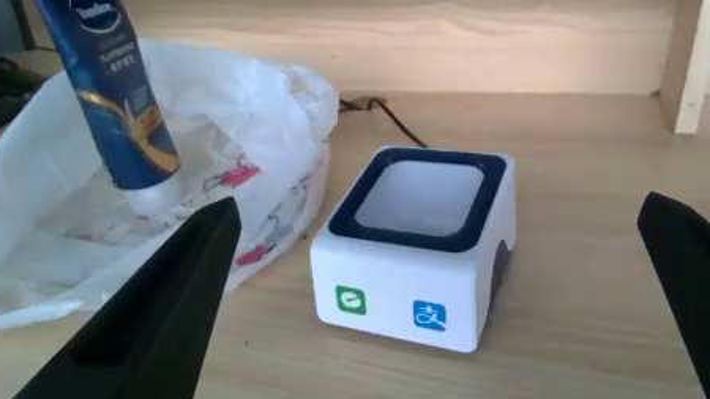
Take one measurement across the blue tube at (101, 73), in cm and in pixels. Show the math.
Actual size ≈ 5.9 cm
Opposite edges: (71, 86), (141, 57)
Size in pixels = √((141 − 71)² + (86 − 57)²) = 76 px
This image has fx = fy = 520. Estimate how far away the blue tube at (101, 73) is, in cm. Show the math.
Distance = focal length × actual size / size in pixels = 520 × 5.9 / 76 = 40.4 cm
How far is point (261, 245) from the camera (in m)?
0.359
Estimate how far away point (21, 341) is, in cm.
33.6
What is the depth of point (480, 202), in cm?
29.0
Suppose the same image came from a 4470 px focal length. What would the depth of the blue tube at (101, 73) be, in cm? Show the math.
Distance = focal length × actual size / size in pixels = 4470 × 5.9 / 76 = 347.0 cm
